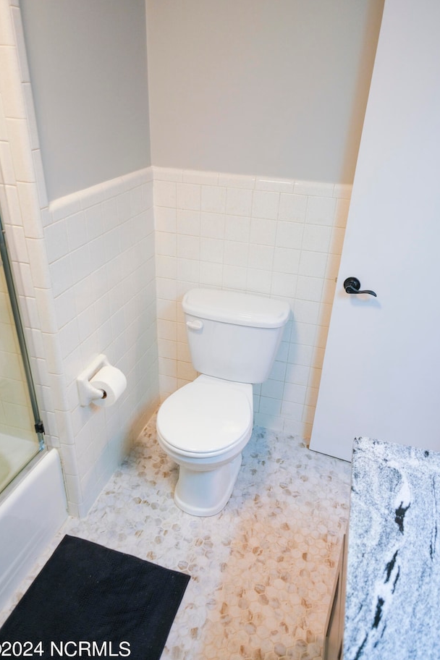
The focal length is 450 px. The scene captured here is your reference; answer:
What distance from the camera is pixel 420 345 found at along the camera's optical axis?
181 cm

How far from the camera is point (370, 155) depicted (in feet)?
5.21

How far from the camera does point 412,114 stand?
4.92 ft

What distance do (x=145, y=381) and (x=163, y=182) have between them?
954mm

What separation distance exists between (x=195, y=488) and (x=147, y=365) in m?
0.69

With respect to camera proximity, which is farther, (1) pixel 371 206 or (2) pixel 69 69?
(1) pixel 371 206

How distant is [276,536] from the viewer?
70.8 inches

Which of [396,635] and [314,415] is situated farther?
[314,415]

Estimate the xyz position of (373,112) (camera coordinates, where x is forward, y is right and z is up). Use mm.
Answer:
(1531, 518, 736)

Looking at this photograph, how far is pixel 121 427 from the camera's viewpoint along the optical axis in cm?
204

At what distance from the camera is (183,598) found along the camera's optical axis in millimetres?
1562

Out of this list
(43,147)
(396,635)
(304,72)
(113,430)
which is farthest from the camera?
(113,430)

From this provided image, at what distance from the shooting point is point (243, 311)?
1.88 meters

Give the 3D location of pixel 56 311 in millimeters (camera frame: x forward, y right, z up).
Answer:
(1433, -524, 59)

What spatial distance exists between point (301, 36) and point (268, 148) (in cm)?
38

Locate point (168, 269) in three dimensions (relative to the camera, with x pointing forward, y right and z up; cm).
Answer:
(215, -25, 29)

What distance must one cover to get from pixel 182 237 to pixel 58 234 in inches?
29.6

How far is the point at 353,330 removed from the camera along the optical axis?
6.14 feet

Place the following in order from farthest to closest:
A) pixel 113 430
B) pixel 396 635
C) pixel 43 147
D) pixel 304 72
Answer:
pixel 113 430 > pixel 304 72 > pixel 43 147 > pixel 396 635

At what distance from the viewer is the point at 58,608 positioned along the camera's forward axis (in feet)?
4.96

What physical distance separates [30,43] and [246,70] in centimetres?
82

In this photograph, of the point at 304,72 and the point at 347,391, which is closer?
the point at 304,72

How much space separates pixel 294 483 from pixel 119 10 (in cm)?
199
